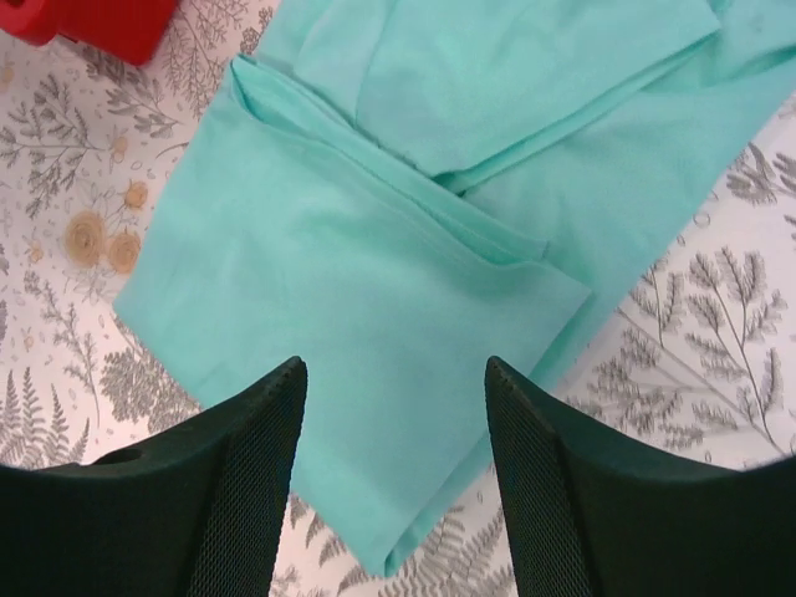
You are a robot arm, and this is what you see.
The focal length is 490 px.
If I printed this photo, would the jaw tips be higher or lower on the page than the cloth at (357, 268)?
Lower.

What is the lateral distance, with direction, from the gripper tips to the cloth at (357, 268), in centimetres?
Left 1.9 cm.

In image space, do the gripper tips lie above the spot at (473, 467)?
Yes.

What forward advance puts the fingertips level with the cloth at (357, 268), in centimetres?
8.9 cm.

